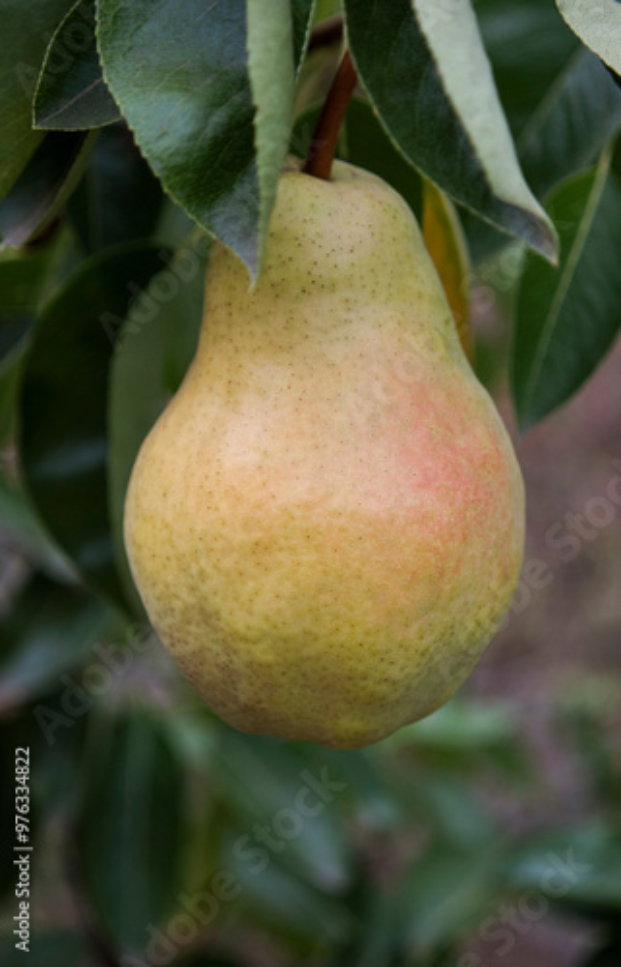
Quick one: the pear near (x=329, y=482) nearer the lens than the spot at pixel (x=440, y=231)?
yep

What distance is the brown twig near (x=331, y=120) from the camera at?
322 millimeters, roughly.

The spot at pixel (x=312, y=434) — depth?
Roughly 299 millimeters from the viewpoint.

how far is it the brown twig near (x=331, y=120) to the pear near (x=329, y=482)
About 72 millimeters apart.

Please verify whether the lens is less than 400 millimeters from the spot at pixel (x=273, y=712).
yep

